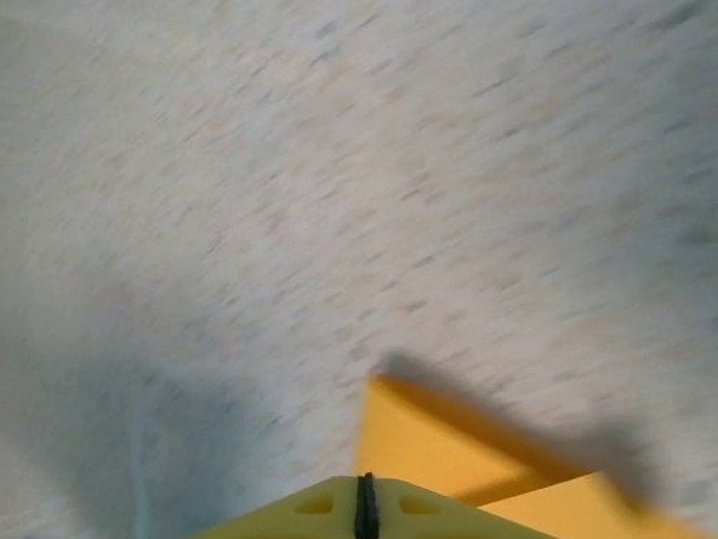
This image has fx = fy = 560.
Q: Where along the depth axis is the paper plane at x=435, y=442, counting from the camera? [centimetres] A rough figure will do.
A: 15 cm.
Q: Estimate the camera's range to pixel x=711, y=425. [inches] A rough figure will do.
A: 4 in.
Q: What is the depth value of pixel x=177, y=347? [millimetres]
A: 266 mm.
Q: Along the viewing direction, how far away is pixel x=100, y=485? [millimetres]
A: 347 mm.
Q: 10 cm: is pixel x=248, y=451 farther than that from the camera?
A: Yes.
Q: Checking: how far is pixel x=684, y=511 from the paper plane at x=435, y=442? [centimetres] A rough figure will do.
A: 6 cm.
